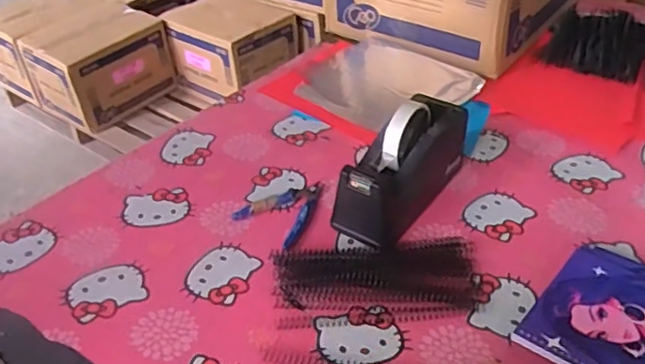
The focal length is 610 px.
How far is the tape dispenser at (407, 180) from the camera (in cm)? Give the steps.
Edges: (458, 105), (344, 234)
Actual span parallel to the image plane ≈ 20.2 cm
Span in pixels = √((458 - 344)² + (234 - 105)²) = 172 px
Distance from the camera = focal length × actual span / span in pixels = 610 × 20.2 / 172 = 71.6 cm
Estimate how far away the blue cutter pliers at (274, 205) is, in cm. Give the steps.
Edges: (321, 187), (283, 250)
Actual span parallel to the image plane ≈ 8.7 cm
Span in pixels = √((321 - 283)² + (250 - 187)²) = 74 px
Distance from the camera = focal length × actual span / span in pixels = 610 × 8.7 / 74 = 71.7 cm
